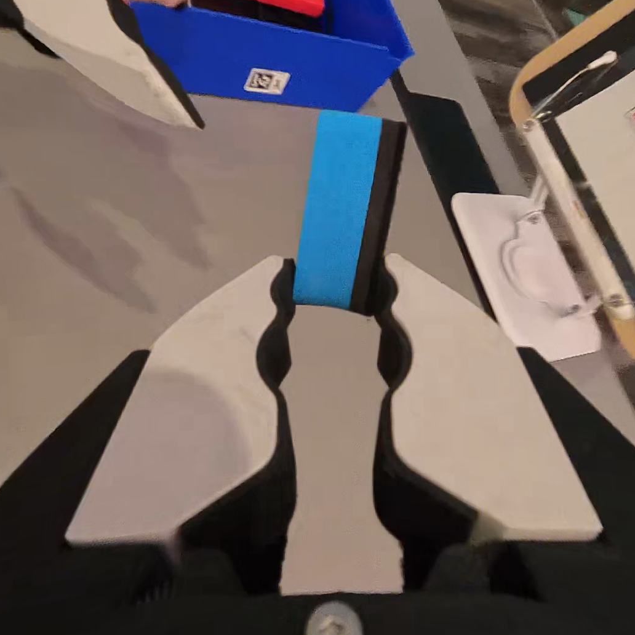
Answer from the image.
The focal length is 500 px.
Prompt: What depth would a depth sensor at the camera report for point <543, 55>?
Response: I'd estimate 477 mm.

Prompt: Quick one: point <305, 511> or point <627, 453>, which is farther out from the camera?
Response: That would be point <305, 511>.

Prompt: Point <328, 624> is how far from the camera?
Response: 54 mm from the camera.

